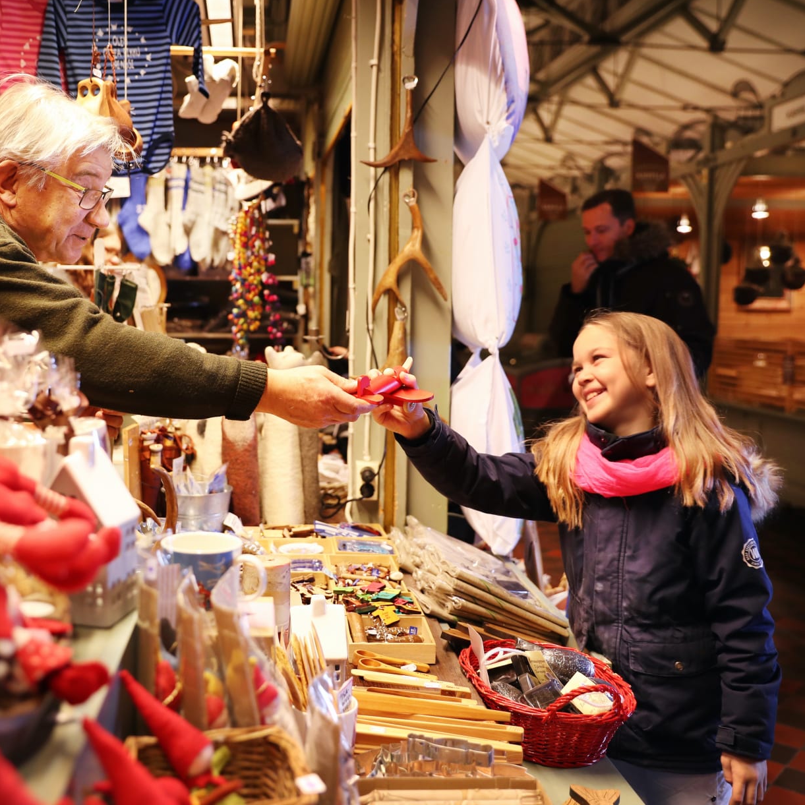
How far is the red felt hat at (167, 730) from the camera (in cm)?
90.9
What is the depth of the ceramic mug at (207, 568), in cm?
125.0
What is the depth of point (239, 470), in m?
2.781
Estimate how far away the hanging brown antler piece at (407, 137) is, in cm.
282.6
